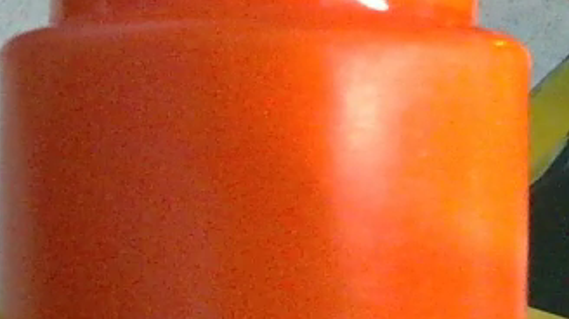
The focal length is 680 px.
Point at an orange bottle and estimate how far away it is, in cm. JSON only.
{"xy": [262, 153], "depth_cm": 5.1}
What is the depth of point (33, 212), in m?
0.058
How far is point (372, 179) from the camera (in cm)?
5.2
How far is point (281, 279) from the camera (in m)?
0.051
